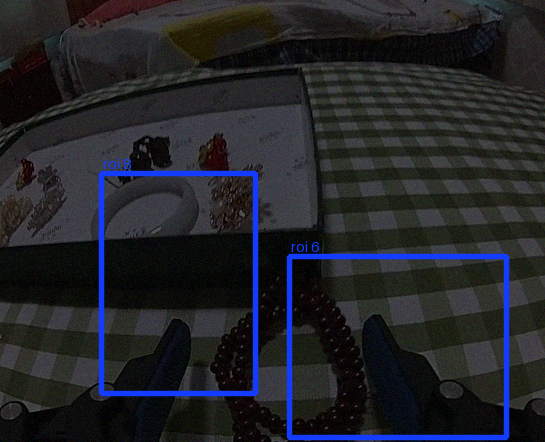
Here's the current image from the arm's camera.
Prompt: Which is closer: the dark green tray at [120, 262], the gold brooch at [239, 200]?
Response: The dark green tray is closer to the camera.

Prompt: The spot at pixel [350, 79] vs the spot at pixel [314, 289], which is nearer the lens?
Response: The spot at pixel [314, 289] is nearer the lens.

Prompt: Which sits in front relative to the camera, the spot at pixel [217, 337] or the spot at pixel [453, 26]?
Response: The spot at pixel [217, 337] is nearer.

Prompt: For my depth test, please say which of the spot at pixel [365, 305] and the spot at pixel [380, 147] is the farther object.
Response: It would be the spot at pixel [380, 147].

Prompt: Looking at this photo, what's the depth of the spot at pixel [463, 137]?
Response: Close to 24.3 cm.

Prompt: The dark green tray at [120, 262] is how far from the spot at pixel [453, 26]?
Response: 123.7 cm or so.

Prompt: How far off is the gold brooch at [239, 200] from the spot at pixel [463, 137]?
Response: About 19.6 cm, straight-line.

